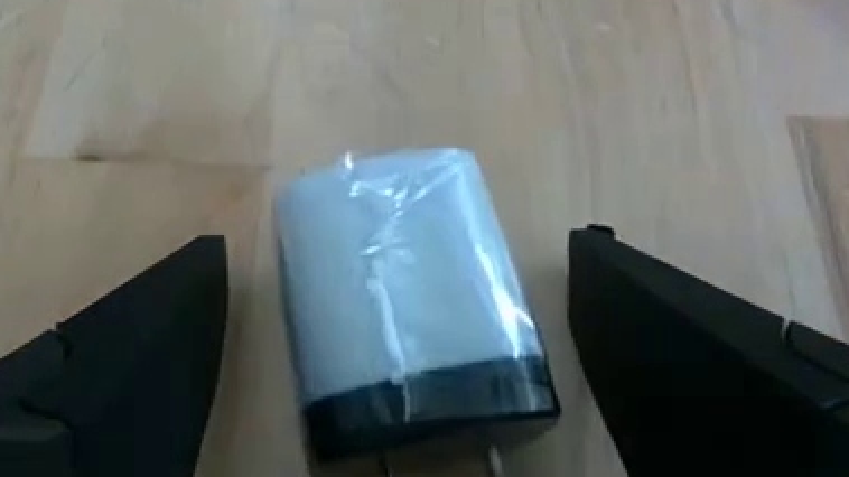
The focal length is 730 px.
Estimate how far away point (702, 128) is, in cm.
12.4
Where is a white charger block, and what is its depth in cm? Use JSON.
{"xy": [404, 310], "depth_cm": 8.4}
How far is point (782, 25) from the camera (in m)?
0.133
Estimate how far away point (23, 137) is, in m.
0.130
